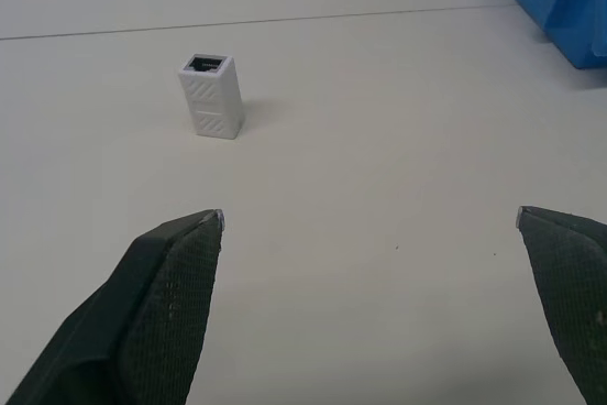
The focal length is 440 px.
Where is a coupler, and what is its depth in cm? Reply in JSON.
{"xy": [210, 95], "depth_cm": 21.0}
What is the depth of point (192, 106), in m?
0.216
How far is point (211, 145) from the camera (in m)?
0.225
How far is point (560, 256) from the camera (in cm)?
8.4
